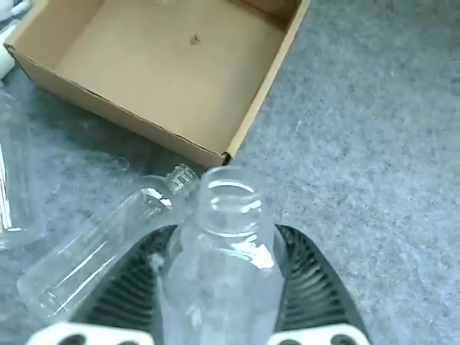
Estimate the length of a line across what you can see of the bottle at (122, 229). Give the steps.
Physical span ≈ 12.5 cm
Opposite edges: (29, 310), (191, 169)
Span in the image = √((191 − 29)² + (310 − 169)²) = 215 px
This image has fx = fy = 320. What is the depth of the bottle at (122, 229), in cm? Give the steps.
Distance from the camera = focal length × physical span / span in the image = 320 × 12.5 / 215 = 18.6 cm
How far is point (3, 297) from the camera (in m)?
0.189
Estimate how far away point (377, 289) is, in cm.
22.7
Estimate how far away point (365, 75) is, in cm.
27.8
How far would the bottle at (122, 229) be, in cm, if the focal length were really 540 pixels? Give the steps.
Distance from the camera = focal length × physical span / span in the image = 540 × 12.5 / 215 = 31.4 cm
